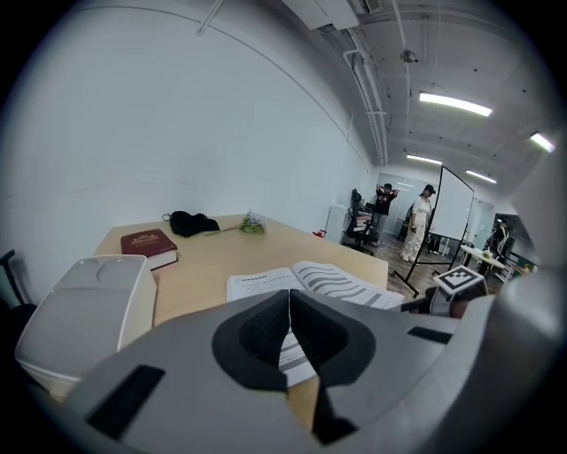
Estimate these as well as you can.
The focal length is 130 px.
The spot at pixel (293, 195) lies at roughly 150 cm from the camera.
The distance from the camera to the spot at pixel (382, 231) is 287 cm.
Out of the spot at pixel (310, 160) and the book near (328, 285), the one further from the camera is the spot at pixel (310, 160).
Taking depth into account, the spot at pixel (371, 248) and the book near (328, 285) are 320 cm apart.
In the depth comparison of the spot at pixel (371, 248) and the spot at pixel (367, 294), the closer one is the spot at pixel (367, 294).
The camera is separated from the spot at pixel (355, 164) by 295 cm.
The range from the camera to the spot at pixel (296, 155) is 135 cm.
